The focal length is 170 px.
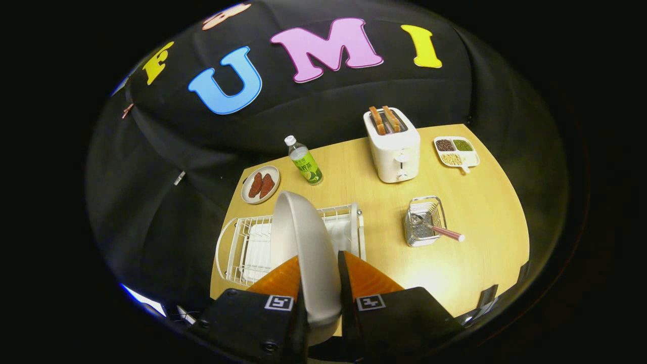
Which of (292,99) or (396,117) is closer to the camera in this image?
(396,117)

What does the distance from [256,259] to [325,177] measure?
1.294 ft

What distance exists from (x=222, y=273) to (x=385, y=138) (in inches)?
28.99

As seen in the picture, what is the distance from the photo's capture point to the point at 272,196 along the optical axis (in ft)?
2.002

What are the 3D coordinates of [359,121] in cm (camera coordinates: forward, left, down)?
(65.2, -13.5, -33.1)

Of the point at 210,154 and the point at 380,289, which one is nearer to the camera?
the point at 380,289

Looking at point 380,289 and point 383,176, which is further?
point 383,176

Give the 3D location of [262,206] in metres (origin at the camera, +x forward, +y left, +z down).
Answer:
(0.598, 0.250, 0.076)

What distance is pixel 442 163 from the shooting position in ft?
1.446

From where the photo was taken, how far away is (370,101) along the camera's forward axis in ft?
1.853

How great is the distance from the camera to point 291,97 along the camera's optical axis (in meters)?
0.535

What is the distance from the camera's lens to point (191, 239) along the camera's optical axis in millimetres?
620

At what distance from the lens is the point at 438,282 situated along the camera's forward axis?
24.7 cm

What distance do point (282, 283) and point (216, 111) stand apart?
0.781 metres

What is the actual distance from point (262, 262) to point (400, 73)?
0.911 meters

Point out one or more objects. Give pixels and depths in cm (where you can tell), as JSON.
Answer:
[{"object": "small metal mesh basket", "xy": [424, 222]}, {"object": "grey-white plate", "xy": [303, 237], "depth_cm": 10.4}, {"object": "green-labelled bottle", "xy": [304, 161], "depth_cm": 47.4}, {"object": "spoon", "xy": [445, 232]}, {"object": "white wire dish rack", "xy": [242, 248]}]

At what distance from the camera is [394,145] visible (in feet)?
1.139

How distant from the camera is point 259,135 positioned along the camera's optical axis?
2.228 ft
